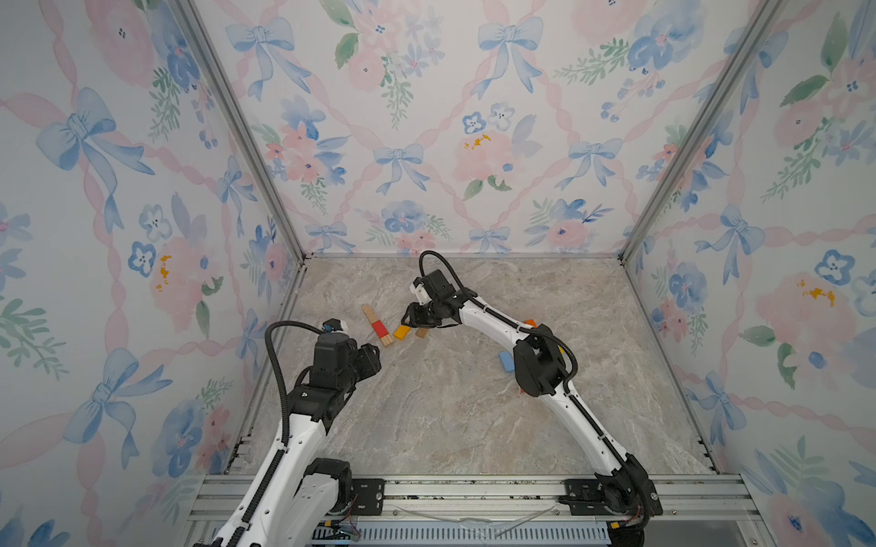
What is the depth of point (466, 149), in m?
0.971
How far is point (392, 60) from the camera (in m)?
0.804
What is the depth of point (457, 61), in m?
0.810
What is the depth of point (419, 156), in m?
0.986
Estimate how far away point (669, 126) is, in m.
0.910
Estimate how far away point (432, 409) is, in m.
0.888
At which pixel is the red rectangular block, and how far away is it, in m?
(379, 327), 1.041 m
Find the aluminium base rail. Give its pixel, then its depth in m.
(476, 498), 0.770 m
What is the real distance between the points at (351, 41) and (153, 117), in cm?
43.2
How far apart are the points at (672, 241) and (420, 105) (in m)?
0.836
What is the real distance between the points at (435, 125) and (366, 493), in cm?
92.8
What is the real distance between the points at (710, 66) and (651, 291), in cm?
62.3
